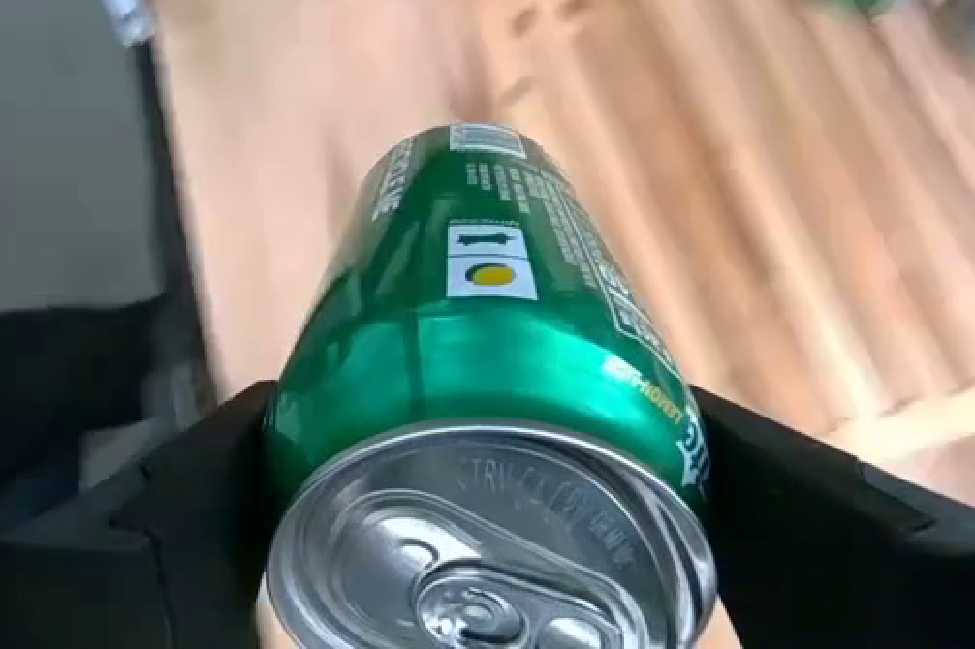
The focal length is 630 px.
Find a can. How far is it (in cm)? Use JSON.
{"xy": [485, 427], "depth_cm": 7.2}
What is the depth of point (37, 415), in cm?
44.0
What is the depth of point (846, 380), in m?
0.25
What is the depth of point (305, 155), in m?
0.48
